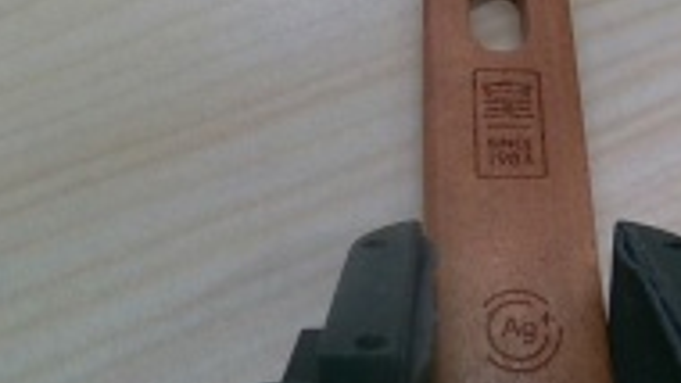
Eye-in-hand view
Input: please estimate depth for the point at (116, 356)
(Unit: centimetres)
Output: around 11.1 cm
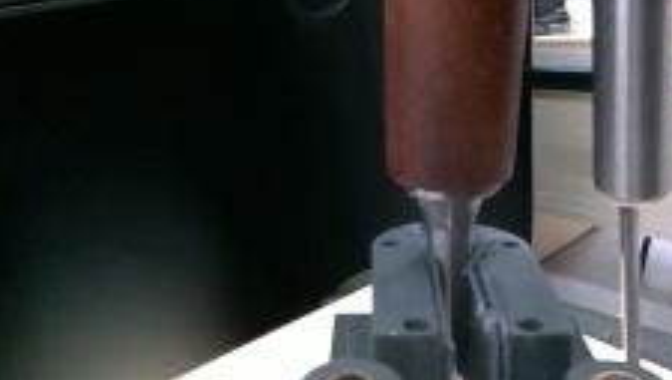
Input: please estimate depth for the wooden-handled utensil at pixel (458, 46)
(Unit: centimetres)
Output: around 8.5 cm
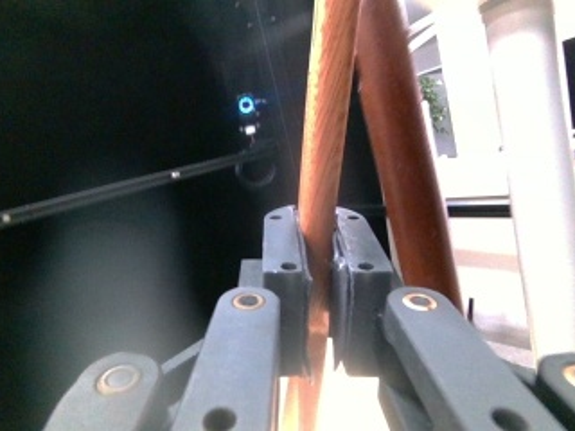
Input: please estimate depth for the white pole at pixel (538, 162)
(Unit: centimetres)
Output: around 11.8 cm
